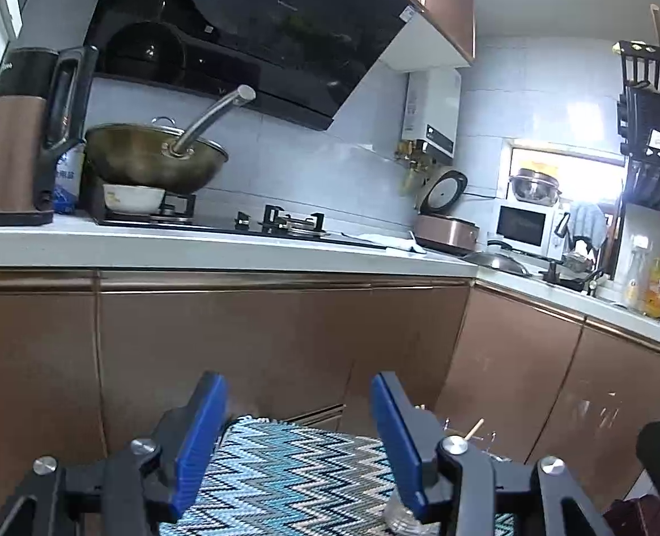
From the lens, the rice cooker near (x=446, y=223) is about 158.0 cm away.
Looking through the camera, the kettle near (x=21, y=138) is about 30.2 cm away.
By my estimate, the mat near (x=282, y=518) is 39.0 cm from the camera.
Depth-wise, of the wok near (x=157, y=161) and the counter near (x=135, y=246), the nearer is the counter.
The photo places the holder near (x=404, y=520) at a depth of 38.0 cm.
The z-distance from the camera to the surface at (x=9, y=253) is 28.8 cm.
